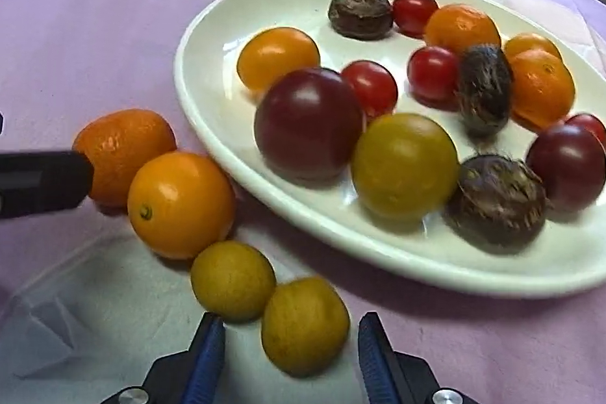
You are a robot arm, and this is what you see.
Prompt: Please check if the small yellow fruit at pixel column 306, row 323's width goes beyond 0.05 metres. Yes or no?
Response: no

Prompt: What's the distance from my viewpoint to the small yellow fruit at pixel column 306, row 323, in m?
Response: 0.108

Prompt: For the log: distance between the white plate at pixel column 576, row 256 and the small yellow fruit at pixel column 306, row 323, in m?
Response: 0.110

